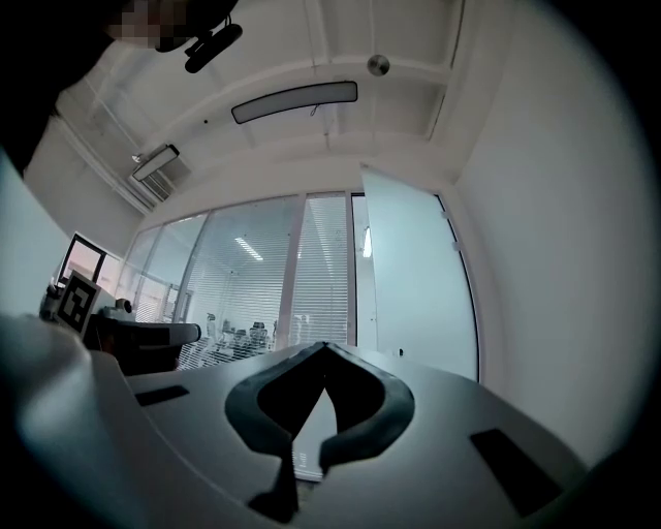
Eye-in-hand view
The distance between the lens and the spot at pixel (279,277) is 1.10 m.
Looking through the camera, the pale panel at (414,282) is about 0.76 m away.
In terms of distance to the camera, between the spot at pixel (201,174) and the spot at pixel (262,179) the larger belongs to the spot at pixel (201,174).
From the viewpoint of this photo, the spot at pixel (325,203) is 1.36 m away.
